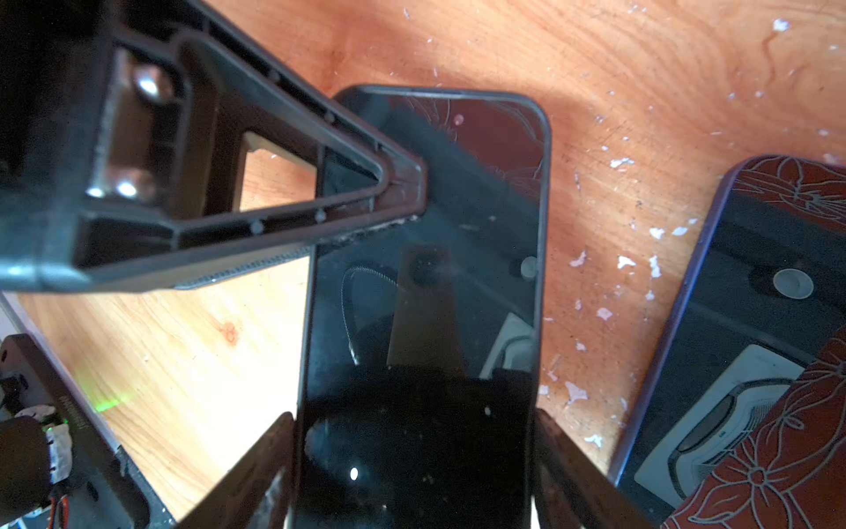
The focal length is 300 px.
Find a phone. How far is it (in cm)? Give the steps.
Location: (421, 344)
Edge pixels: (307, 304), (541, 319)
Span in the image = sqrt((541 - 307)**2 + (319 - 304)**2) = 234 px
True span ~ 7.3 cm
Distance from the camera = focal length * true span / span in the image = 300 * 7.3 / 234 = 9.4 cm
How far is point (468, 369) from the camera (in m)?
0.091
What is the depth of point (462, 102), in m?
0.095
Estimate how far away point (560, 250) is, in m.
0.138
